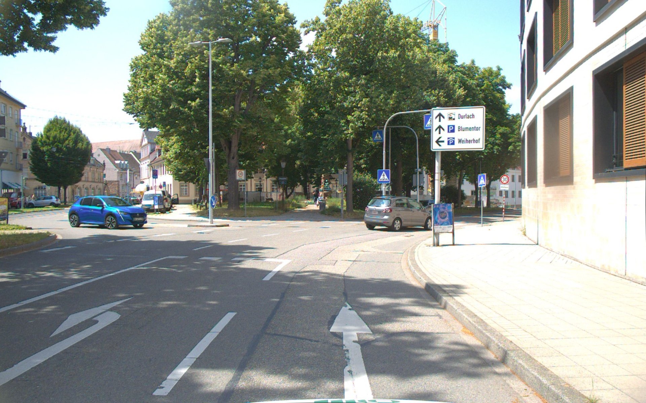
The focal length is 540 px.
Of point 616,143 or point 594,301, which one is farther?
point 616,143

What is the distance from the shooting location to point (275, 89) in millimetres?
42437

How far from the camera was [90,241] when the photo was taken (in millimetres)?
18215

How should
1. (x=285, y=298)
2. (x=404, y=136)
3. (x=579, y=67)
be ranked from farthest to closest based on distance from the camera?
(x=404, y=136), (x=579, y=67), (x=285, y=298)

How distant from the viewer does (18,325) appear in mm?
6417

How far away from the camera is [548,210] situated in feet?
49.4

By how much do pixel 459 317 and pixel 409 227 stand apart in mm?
20531

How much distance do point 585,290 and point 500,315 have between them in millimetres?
2349

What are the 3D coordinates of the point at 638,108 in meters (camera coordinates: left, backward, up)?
(-5.34, -9.37, 1.48)

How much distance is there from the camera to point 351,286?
9.57 m

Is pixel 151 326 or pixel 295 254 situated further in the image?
pixel 295 254

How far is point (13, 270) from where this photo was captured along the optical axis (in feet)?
36.6

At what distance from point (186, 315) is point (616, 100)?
8873 millimetres

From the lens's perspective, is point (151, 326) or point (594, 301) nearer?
point (151, 326)

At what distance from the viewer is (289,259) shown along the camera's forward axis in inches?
543

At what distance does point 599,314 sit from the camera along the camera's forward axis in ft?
21.5

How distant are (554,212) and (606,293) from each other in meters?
6.92

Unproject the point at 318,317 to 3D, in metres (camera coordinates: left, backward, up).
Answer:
(0.13, -7.05, -1.48)

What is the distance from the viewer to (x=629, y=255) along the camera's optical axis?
30.7ft

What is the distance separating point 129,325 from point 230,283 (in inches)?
132

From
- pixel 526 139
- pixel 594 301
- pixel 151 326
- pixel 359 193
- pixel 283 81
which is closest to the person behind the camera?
pixel 151 326

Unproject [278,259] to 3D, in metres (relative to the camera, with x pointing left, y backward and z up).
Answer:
(1.25, -13.64, -1.46)

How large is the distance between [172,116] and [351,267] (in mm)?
25621
